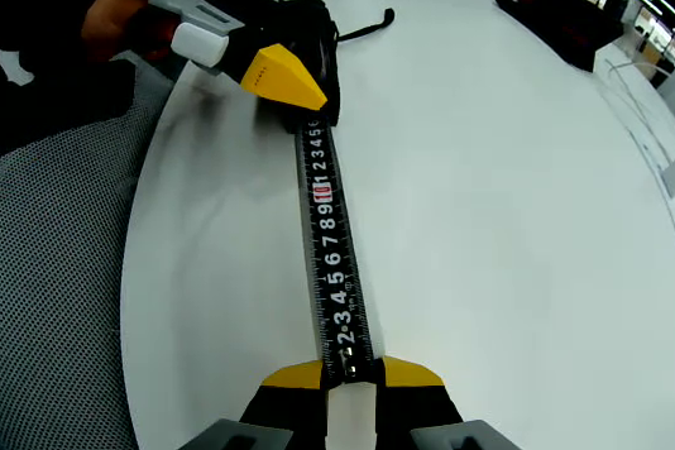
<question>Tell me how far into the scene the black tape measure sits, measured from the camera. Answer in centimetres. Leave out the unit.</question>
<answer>11.9</answer>
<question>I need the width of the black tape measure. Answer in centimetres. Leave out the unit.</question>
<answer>2.3</answer>
